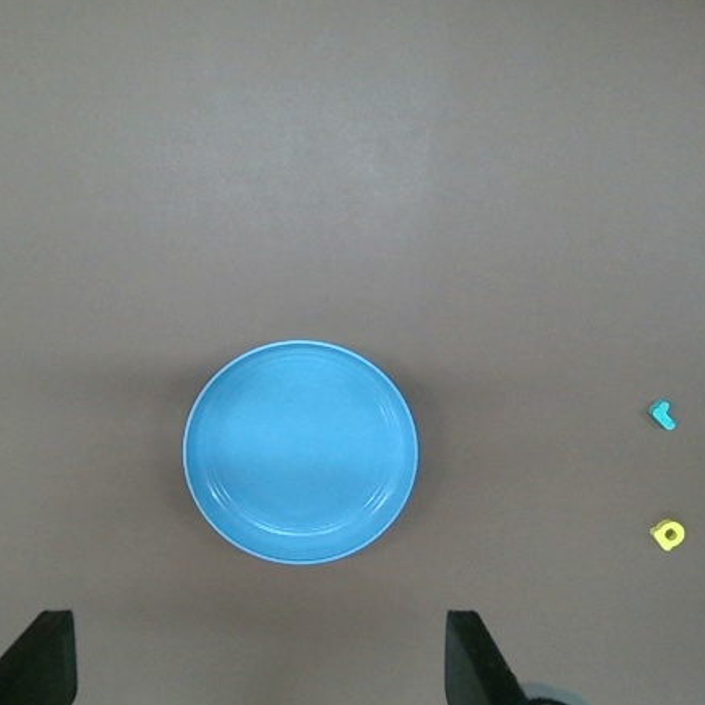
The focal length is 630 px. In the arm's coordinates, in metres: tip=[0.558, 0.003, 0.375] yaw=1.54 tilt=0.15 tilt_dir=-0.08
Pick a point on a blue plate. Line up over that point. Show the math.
Blue plate: at (300, 452)
Spot straight below the gripper: (292, 355)
Error right in the picture: about 0.005 m
Error up in the picture: about -0.087 m
Picture right, in the arm's axes = (cos(yaw), sin(yaw)) = (cos(1.54), sin(1.54)) = (0.031, 1.000)
Picture up, in the arm's axes = (-sin(yaw), cos(yaw)) = (-1.000, 0.031)
Move = error right * picture right + error up * picture up = 0.005 * (0.031, 1.000) + (-0.087) * (-1.000, 0.031) = (0.087, 0.002) m
New position = tip + move = (0.558, 0.003) + (0.087, 0.002) = (0.645, 0.005) m
Distance to move = sqrt(0.087^2 + 0.002^2) = 0.087 m
Lined up before the move (within 0.02 m)? 0.087 >= 0.02, so no
